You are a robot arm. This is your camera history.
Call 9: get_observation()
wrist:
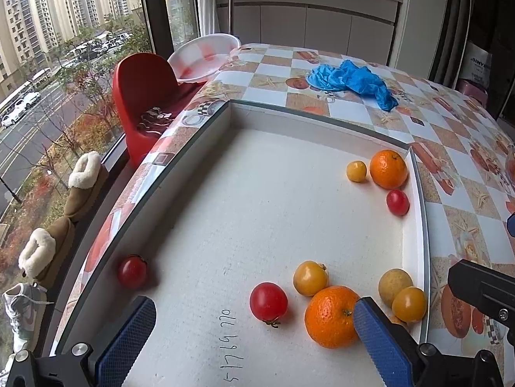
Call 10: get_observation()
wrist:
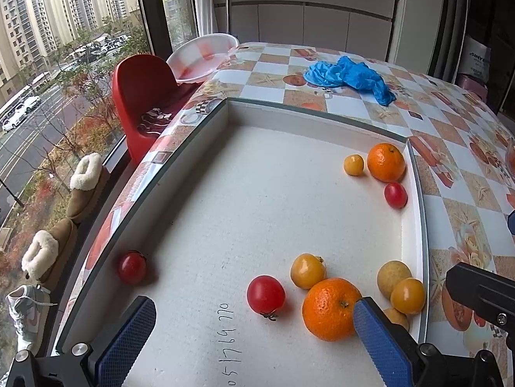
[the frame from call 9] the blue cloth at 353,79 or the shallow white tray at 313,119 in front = the shallow white tray
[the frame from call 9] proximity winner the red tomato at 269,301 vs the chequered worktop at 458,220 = the red tomato
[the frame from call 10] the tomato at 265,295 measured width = 2.4 centimetres
